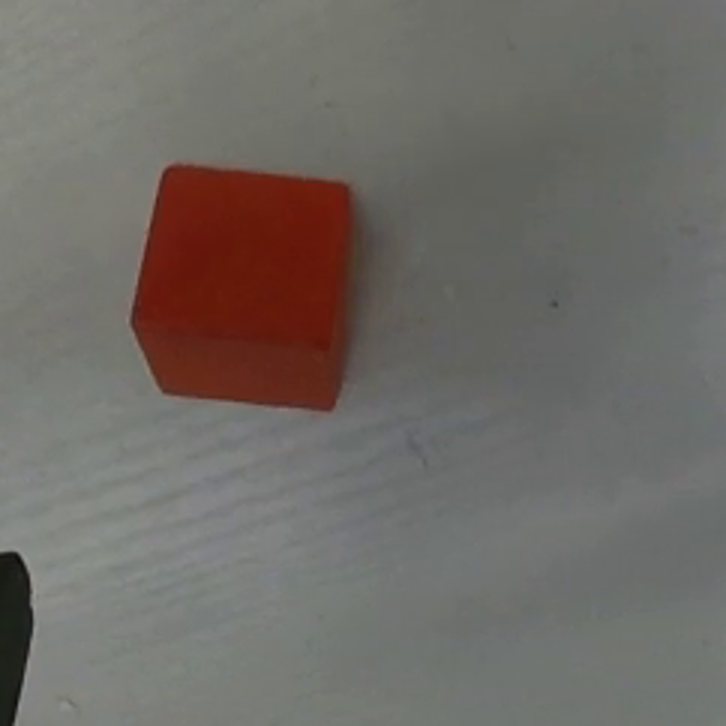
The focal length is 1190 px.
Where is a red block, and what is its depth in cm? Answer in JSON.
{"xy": [241, 307], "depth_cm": 17.4}
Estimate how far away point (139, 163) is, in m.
0.183
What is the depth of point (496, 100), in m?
0.174
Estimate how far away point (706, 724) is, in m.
0.215
